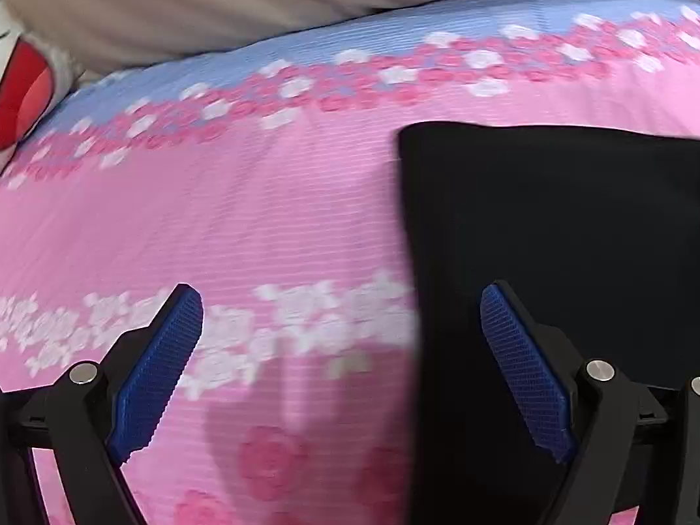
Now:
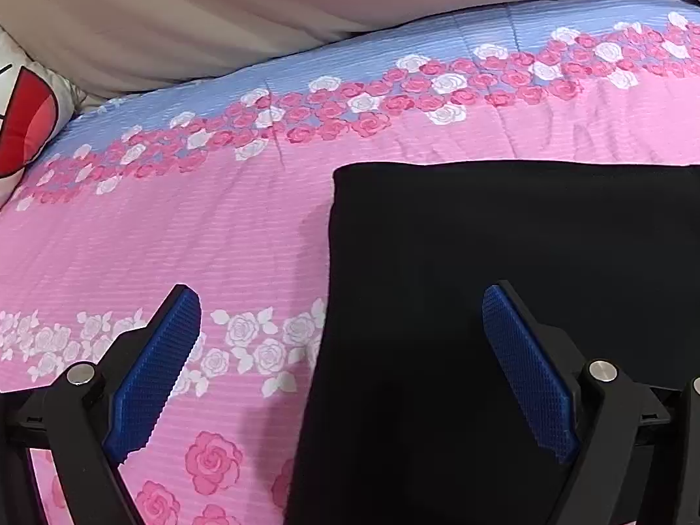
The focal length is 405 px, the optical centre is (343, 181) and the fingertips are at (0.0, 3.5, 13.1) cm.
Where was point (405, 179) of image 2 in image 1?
[478, 138]
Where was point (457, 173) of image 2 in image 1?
[523, 136]
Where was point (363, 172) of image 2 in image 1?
[435, 129]
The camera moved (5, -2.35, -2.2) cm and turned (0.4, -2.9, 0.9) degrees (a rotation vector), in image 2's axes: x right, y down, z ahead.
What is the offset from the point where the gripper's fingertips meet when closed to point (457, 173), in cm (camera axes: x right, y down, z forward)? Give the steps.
In image 1: (523, 136)
Lens distortion: too large to triangulate
Depth by eye ≈ 23.0 cm
Right of the camera ≈ 6.7 cm
Down from the camera ≈ -0.5 cm
From the fingertips = (right, down, depth) - fingertips = (6.7, -0.5, 23.0) - (0.0, 3.5, 13.1) = (6.7, -4.0, 9.9) cm
If I closed now, would that point be between the fingertips? no
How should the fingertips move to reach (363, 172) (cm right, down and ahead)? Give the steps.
In image 1: (435, 129)
Lens distortion: small
Without the rotation = (435, 129) rotated by (-0.4, 2.9, -0.9) degrees = (456, 130)
Disparity in x = 456 - 363 = 93 px
Pixels from centre = 456 - 343 = 113 px
Depth = (focal length × move right - pixels from centre × move ahead) / disparity = (405 × 5 - 113 × (-2.2)) / 93 = (2025 - (-248.6)) / 93 = 2273.6 / 93 = 24.4 cm
Right of the camera = (x - centre x) × depth / focal length = (363 - 343) × 24.4 / 405 = 1.2 cm
Down from the camera = (y - centre y) × depth / focal length = (172 - 181) × 24.4 / 405 = -0.5 cm
From the fingertips = (right, down, depth) - fingertips = (1.2, -0.5, 24.4) - (0.0, 3.5, 13.1) = (1.2, -4.0, 11.3) cm
If I closed now, would that point be between the fingertips? no
